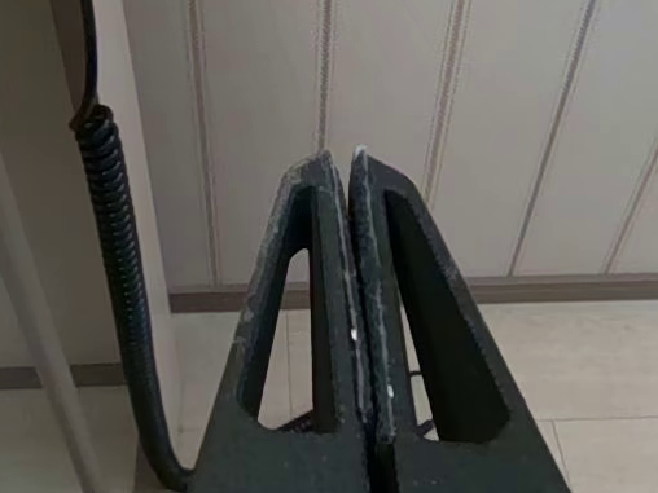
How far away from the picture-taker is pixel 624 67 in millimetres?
908

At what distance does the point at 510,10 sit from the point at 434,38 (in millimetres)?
79

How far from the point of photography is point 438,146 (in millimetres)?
991

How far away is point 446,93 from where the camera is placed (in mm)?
922

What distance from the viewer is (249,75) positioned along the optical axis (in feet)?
2.90

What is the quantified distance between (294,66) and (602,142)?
384 millimetres

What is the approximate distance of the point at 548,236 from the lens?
3.736 feet

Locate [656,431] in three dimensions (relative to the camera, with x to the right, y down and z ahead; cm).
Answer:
(41.0, 23.2, 108.4)

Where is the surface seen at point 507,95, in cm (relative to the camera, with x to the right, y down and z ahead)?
(19.7, -16.8, 93.1)

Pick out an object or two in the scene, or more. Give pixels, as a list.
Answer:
- coiled cable (105, 179)

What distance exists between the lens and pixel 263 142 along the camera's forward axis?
969 mm

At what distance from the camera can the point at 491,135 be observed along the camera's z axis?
97.9 cm

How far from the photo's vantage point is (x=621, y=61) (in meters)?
0.90
